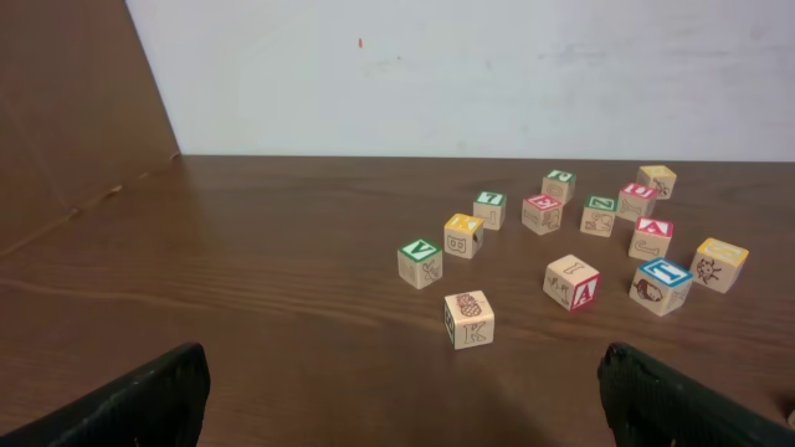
The span of the red-faced cube at [573, 277] from edge to edge is five centimetres.
The distance from the camera to the yellow-faced cube at [718, 261] is thirty-three centimetres.
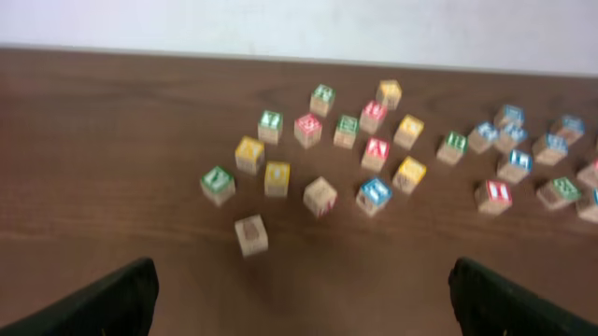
The span of the yellow-faced cube at [249, 149] from edge to edge is four centimetres.
The distance from the camera to the white picture cube at [252, 236] is thirty-four centimetres.
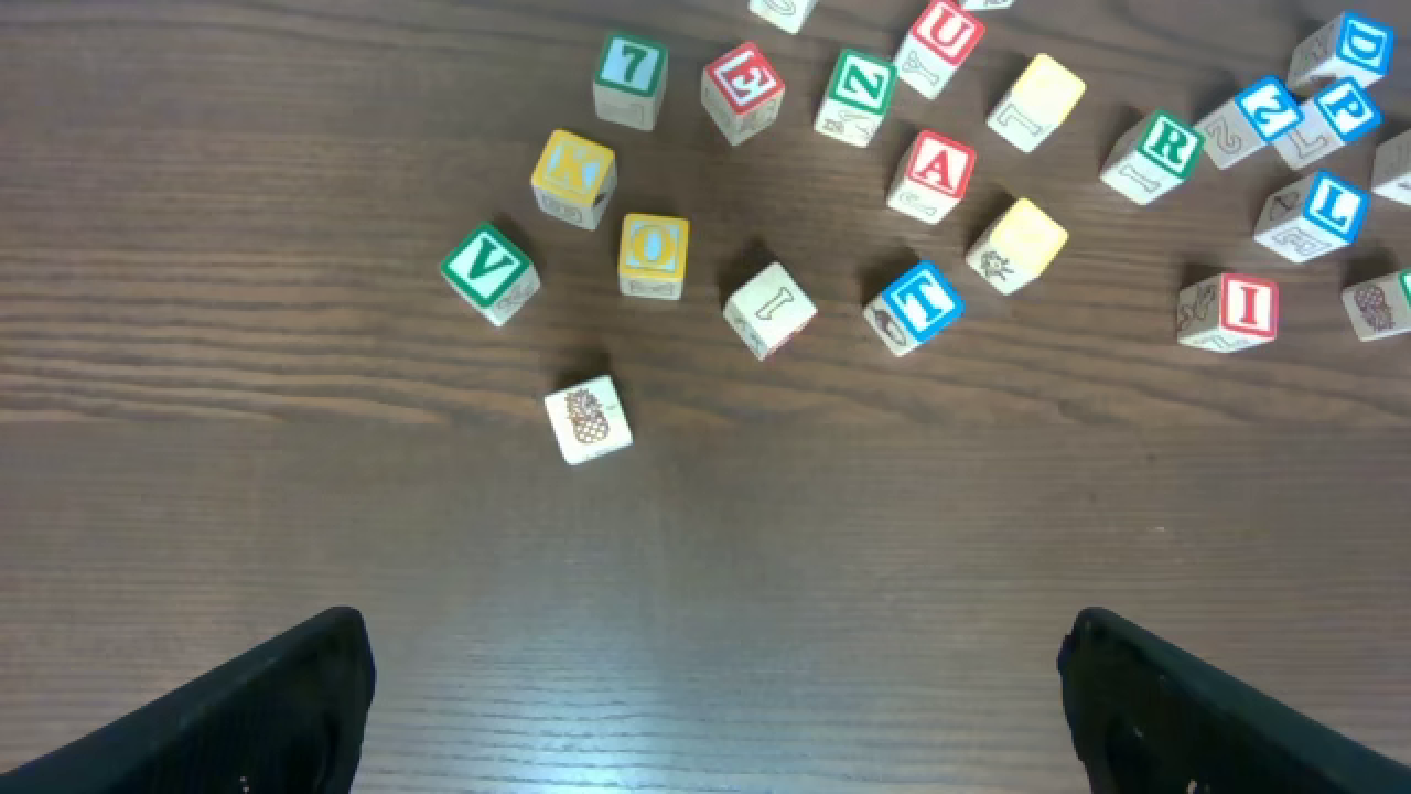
The distance from the camera to the white picture cube at [1315, 210] is thirty-six centimetres.
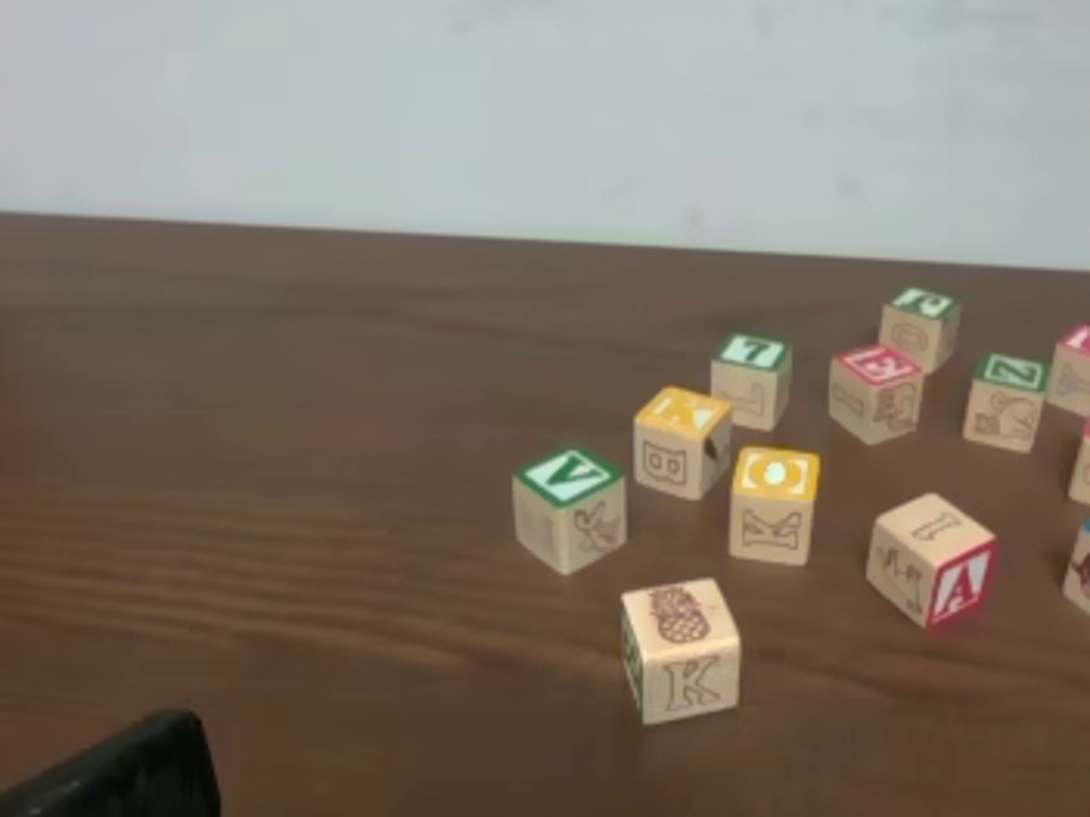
The distance from the camera to the yellow-faced cube at [771, 507] is thirty-six centimetres.
